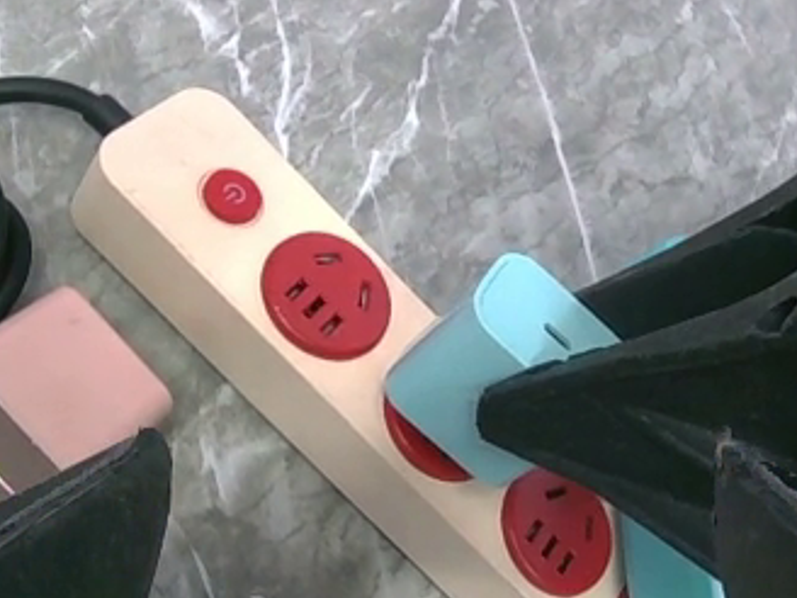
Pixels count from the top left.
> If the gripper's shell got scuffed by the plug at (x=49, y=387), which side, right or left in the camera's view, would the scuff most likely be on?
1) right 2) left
2)
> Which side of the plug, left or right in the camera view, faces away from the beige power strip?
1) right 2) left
2)
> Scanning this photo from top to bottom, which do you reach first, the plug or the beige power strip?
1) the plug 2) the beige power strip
2)
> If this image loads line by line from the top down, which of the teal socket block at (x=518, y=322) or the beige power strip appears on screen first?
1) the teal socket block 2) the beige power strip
2)
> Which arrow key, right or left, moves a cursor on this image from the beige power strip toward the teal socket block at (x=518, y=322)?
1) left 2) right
2)
